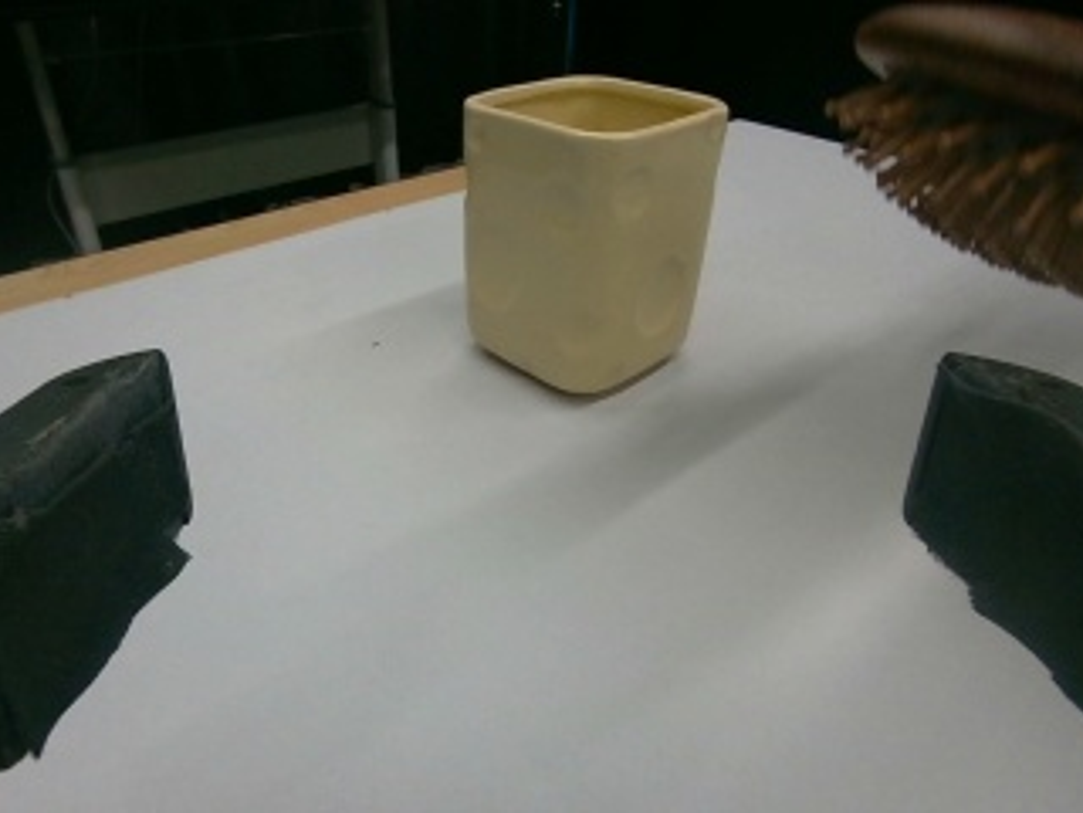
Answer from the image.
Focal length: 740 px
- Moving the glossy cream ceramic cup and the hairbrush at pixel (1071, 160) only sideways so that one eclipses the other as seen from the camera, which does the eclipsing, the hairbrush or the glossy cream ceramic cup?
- the hairbrush
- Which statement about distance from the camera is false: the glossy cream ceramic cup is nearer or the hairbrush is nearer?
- the glossy cream ceramic cup is nearer
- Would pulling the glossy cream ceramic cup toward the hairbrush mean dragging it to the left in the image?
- no
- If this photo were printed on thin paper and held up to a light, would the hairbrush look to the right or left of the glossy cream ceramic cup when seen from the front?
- right
